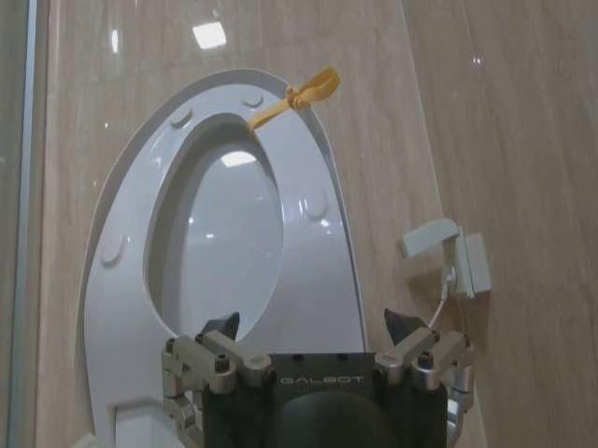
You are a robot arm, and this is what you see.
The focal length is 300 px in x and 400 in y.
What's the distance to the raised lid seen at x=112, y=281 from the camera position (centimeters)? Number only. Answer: 41.6
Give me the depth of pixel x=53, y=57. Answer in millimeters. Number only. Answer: 775
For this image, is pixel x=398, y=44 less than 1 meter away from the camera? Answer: yes
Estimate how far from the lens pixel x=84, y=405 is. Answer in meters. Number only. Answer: 0.404
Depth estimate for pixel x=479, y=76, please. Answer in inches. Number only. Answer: 17.7
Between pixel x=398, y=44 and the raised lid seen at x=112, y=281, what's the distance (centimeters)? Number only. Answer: 72.5
